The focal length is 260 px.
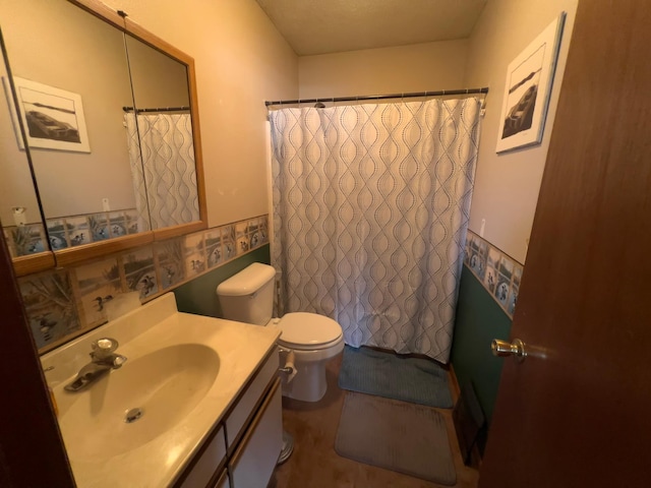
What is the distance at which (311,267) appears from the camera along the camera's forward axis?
1.99m

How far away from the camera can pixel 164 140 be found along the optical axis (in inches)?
40.2

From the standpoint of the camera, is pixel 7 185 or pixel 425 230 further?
pixel 425 230

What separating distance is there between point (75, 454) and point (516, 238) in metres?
1.43

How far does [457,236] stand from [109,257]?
174cm

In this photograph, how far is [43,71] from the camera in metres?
0.67

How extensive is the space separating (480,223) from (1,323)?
1.65 metres

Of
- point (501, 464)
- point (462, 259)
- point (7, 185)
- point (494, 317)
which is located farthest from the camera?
point (462, 259)

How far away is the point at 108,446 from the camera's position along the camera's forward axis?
0.64m

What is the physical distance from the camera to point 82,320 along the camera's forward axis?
801 mm

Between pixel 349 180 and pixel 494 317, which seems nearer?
pixel 494 317

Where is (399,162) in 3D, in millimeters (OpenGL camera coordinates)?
(466, 518, -1648)

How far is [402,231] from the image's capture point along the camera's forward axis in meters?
1.76

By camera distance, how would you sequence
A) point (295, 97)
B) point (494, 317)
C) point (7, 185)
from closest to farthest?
point (7, 185) < point (494, 317) < point (295, 97)

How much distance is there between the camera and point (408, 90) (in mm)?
2111

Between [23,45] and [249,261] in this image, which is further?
[249,261]

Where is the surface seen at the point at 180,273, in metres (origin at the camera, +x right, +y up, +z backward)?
(-0.64, -0.13, -1.15)

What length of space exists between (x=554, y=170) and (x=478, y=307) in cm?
100

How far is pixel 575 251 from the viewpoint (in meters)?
0.50

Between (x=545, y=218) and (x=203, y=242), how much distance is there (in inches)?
50.8

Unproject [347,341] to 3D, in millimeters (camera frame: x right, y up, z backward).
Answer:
(176, -782, -2100)

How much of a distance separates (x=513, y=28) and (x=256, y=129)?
4.55 feet

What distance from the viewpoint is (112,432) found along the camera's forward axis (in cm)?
69
